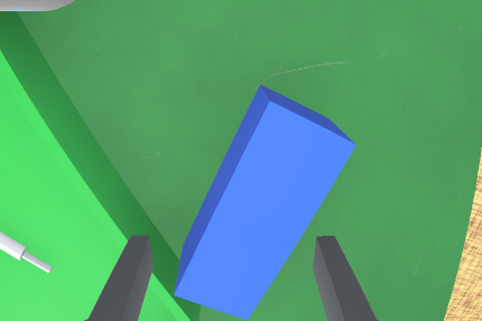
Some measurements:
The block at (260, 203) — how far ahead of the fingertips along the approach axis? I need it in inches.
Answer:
About 0.5 inches
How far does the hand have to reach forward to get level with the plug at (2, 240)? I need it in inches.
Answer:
About 1.6 inches
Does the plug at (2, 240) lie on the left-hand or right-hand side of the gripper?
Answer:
Left
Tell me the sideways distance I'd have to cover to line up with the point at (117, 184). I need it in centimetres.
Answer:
Left: 5.2 centimetres
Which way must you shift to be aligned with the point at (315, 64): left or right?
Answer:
Right
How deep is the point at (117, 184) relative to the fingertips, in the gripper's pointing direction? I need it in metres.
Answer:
About 0.042 metres
